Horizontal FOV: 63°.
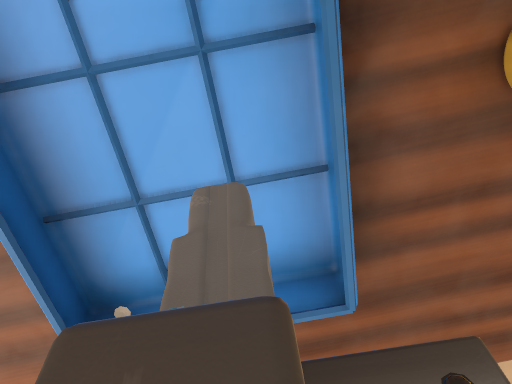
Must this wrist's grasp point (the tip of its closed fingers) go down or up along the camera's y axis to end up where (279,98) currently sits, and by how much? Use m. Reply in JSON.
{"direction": "up", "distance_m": 0.071}

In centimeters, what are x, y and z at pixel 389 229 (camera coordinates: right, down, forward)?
(10.8, 3.0, 34.0)

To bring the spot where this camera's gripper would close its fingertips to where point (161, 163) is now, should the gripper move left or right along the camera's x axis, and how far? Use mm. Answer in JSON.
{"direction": "left", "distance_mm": 54}

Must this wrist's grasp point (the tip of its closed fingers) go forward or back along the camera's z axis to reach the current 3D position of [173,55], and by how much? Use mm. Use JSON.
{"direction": "forward", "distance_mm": 95}

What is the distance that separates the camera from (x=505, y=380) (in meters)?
0.063

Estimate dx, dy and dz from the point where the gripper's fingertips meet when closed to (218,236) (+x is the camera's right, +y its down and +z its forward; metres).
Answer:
(0.001, 0.004, -0.035)

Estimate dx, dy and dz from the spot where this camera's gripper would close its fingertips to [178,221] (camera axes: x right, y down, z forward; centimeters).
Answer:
(-4.7, 1.3, 16.1)

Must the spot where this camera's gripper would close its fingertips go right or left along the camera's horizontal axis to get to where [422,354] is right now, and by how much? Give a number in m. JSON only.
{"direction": "right", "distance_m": 0.039}

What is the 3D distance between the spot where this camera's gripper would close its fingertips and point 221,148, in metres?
0.136

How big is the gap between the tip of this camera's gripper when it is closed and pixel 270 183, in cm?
15.2

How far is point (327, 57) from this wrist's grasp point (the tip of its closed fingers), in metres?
0.110

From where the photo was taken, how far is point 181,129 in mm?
282

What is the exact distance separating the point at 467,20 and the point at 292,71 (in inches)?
4.46

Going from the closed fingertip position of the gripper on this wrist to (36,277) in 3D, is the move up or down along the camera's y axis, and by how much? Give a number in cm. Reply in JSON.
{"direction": "down", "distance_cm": 4.7}

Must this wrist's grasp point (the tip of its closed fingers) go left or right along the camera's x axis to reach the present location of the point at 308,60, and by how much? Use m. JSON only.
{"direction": "right", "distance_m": 0.045}

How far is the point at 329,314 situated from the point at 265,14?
211 millimetres

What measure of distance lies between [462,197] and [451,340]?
0.291 meters

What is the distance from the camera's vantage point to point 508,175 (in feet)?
1.059

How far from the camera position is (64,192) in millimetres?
299

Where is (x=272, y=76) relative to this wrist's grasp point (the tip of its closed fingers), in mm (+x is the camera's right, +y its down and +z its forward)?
(22, -83, 111)
